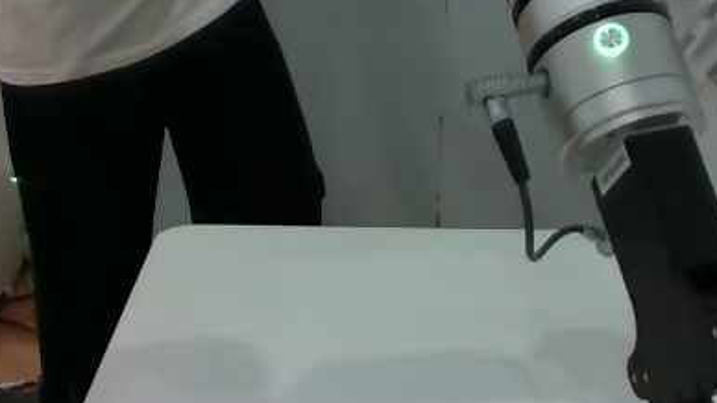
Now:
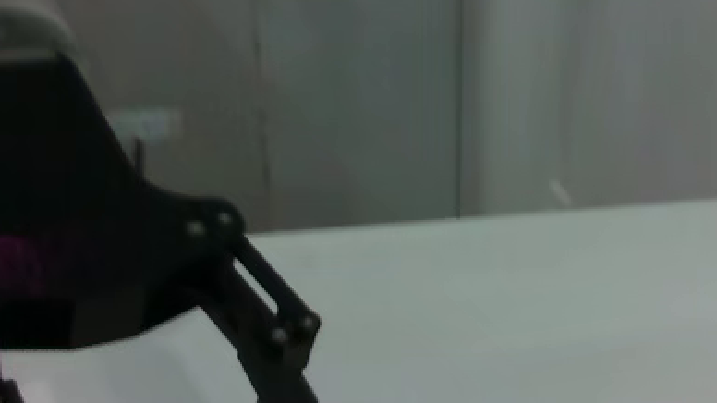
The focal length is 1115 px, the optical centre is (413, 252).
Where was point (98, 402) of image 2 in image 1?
[343, 321]
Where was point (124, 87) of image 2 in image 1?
[320, 122]
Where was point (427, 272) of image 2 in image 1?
[610, 263]
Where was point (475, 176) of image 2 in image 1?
hidden
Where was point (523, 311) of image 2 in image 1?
hidden
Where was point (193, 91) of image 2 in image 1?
[380, 130]
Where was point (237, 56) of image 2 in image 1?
[424, 101]
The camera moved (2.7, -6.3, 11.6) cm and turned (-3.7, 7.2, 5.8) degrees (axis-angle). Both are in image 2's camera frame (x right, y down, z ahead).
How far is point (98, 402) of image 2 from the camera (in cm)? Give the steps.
Same point in image 1: (343, 321)
Lens distortion: small
With the camera's turn undone = (343, 321) rotated by (3.7, -7.2, -5.8) degrees = (205, 263)
Parallax in y = 263 − 402 = -139 px
Pixels from centre = 263 − 252 = 11 px
Depth = (focal length × move down − pixels from centre × move ahead) ÷ parallax = (1115 × (-6.3) − 11 × 11.6) ÷ (-139) = (-7024.5 − 127.6) ÷ (-139) = -7152.1 ÷ (-139) = 51.5 cm
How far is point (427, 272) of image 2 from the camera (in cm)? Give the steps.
Same point in image 1: (610, 263)
Lens distortion: small
With the camera's turn undone = (610, 263) rotated by (3.7, -7.2, -5.8) degrees = (465, 179)
Parallax in y = 179 − 272 = -93 px
Pixels from centre = 179 − 252 = -73 px
Depth = (focal length × move down − pixels from centre × move ahead) ÷ parallax = (1115 × (-6.3) − (-73) × 11.6) ÷ (-93) = (-7024.5 − (-846.8)) ÷ (-93) = -6177.7 ÷ (-93) = 66.4 cm
